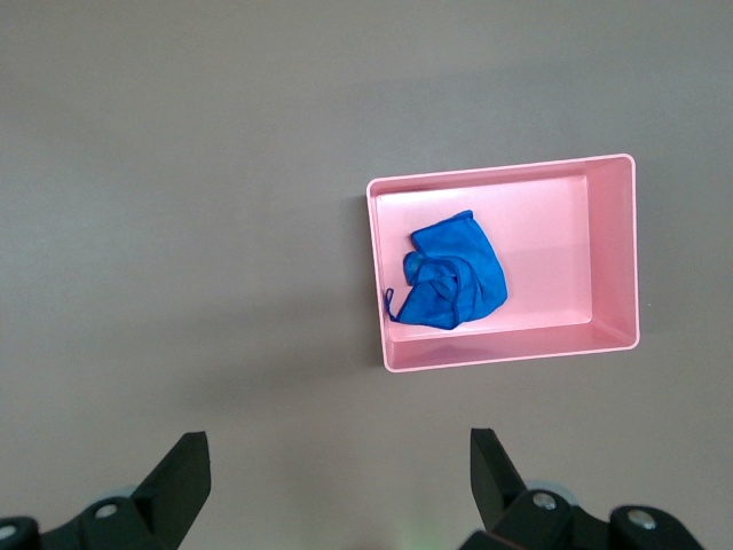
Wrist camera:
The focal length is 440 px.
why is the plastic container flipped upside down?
it's not upside down, its open top is facing the camera.
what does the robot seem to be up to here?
moving a blue cloth into or out of a bin
Range to the point at 41,378 (inches)?
26.7 inches
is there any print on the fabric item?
no, it looks plain with just some folds and wrinkles.
How much is the distance from the point at 361,175 to the pink bin located at 503,172 (inches)?
7.6 inches
Give me the range from the camera to the pink bin located at 503,172. [inches]
22.1 inches
distance camera the point at 78,321
[inches]
26.1 inches
